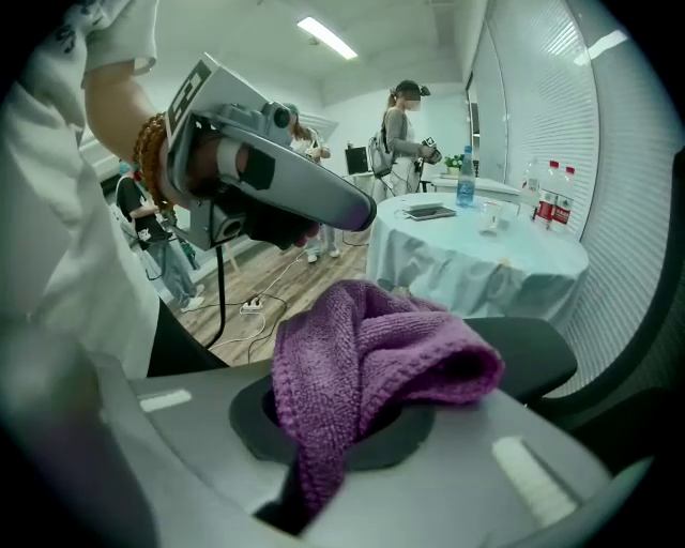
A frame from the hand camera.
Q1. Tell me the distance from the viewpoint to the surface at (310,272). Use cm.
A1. 164.6 centimeters

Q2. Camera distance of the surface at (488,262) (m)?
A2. 0.235 meters

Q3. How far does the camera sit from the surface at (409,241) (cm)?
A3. 37.1 centimeters

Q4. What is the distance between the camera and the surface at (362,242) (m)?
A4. 2.093 meters

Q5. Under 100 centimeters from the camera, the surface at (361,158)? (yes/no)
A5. no

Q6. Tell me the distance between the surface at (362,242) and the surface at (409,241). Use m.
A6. 1.747 meters

